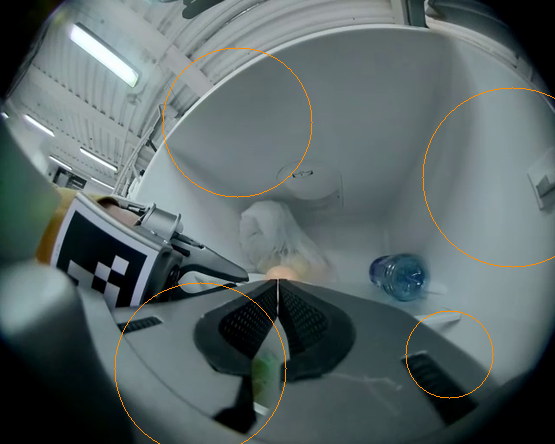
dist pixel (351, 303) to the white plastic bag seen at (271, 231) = 9.1 inches
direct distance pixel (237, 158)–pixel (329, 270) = 14.0 inches
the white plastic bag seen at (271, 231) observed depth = 11.3 inches
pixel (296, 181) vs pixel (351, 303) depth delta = 7.2 inches
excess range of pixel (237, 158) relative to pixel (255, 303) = 5.5 inches
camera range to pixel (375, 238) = 13.0 inches
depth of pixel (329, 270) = 13.4 inches
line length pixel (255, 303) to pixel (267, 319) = 1.2 inches
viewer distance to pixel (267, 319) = 3.5 inches
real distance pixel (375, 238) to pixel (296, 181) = 11.7 inches
